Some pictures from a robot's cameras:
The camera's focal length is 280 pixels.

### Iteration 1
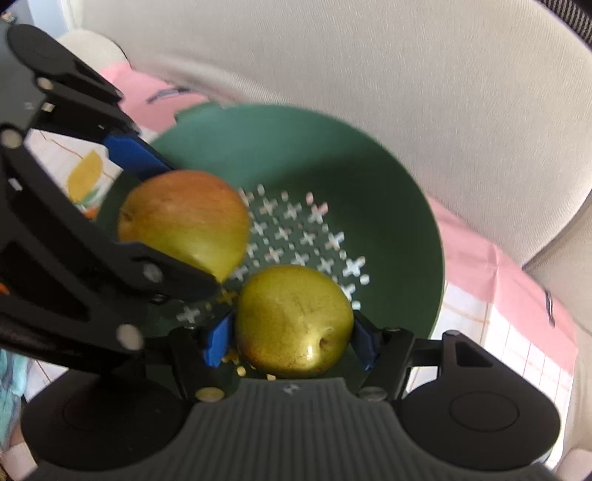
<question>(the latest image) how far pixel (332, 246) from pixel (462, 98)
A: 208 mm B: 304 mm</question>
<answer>A</answer>
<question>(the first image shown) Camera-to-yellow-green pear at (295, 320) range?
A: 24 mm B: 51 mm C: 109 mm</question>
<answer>C</answer>

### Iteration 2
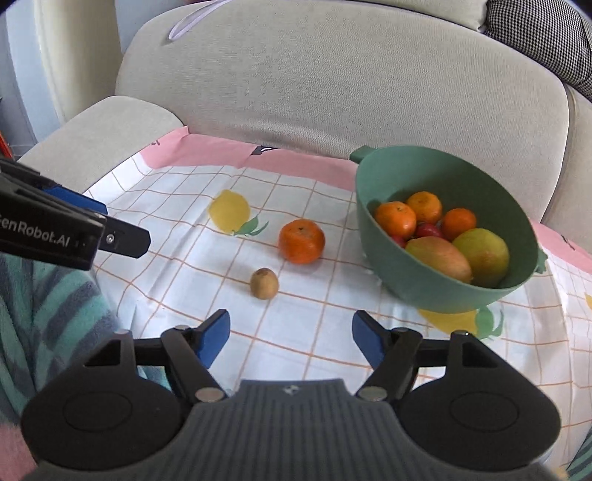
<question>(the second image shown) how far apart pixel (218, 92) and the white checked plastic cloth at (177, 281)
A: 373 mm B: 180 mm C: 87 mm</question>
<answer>A</answer>
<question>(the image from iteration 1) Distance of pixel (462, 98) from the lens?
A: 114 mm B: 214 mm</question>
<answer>B</answer>
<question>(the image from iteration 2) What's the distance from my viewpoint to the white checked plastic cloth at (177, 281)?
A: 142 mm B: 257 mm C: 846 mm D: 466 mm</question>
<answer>B</answer>
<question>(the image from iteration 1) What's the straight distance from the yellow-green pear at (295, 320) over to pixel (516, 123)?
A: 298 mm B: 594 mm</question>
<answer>A</answer>
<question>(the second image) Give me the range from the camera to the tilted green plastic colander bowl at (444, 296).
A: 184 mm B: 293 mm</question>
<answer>A</answer>
